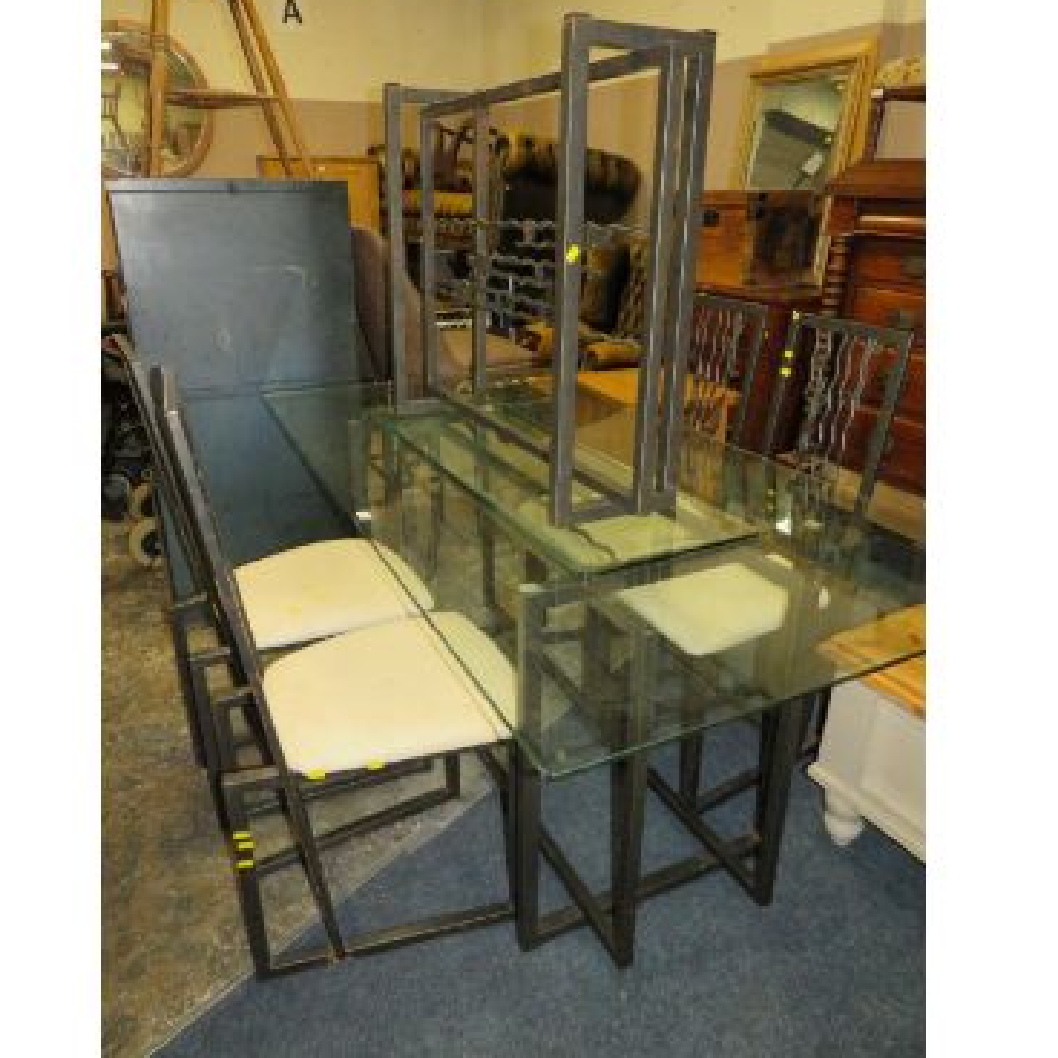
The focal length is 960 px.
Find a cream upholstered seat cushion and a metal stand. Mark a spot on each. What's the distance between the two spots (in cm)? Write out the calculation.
Cream upholstered seat cushion: at (389, 694), depth ≈ 163.4 cm
Metal stand: at (564, 245), depth ≈ 150.8 cm
Difference across the image ≈ 78.9 cm
Depth difference = 163.4 − 150.8 = 12.6 cm
Distance = √(difference across the image² + depth difference²) = √(78.9² + 12.6²) = 79.9 cm
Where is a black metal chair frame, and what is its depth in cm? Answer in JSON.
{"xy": [283, 771], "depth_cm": 146.8}
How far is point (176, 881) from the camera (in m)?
1.912
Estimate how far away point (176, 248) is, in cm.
238.2
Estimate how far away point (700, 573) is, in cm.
186.8
